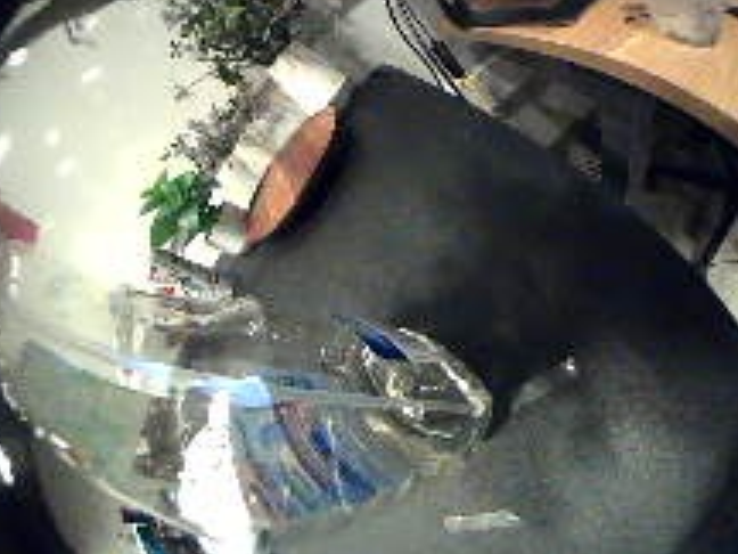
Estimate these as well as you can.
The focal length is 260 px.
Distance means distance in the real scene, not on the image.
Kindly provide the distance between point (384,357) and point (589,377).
Around 11 cm.
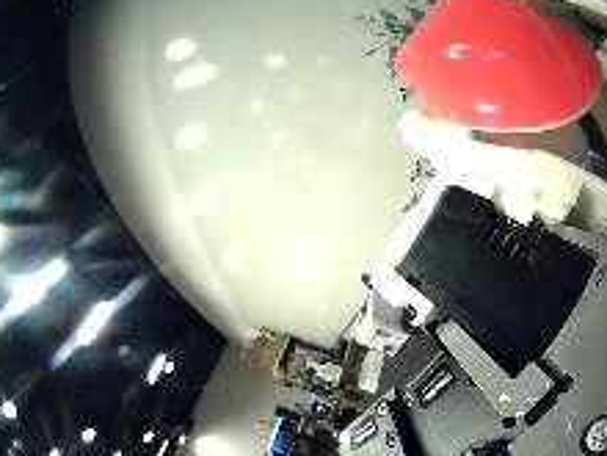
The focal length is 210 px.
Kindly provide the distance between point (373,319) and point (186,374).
Around 609 cm.
